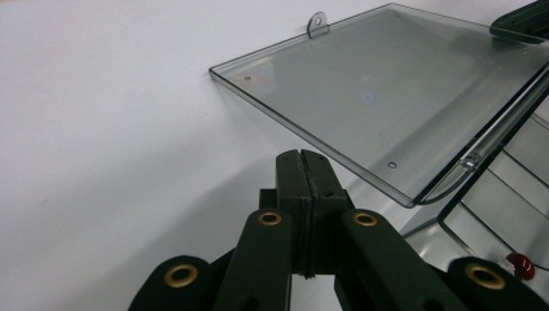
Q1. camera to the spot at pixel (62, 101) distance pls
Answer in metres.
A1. 0.136 metres

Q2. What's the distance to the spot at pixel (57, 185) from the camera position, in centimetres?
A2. 11.5 centimetres

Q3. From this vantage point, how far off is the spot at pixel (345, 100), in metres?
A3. 0.174 metres

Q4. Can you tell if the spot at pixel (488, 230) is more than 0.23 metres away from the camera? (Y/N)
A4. N

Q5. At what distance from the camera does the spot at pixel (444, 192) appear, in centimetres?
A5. 9.2 centimetres

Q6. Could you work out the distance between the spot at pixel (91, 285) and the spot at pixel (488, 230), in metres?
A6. 0.177 metres

